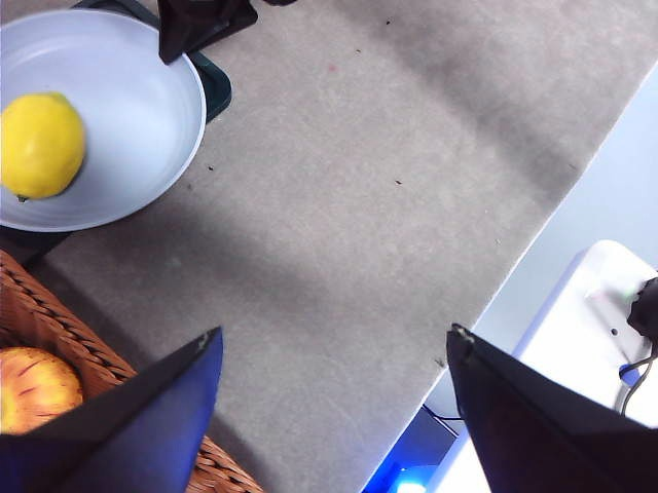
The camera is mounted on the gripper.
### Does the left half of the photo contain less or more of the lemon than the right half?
more

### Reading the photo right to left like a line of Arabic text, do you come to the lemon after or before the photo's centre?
after

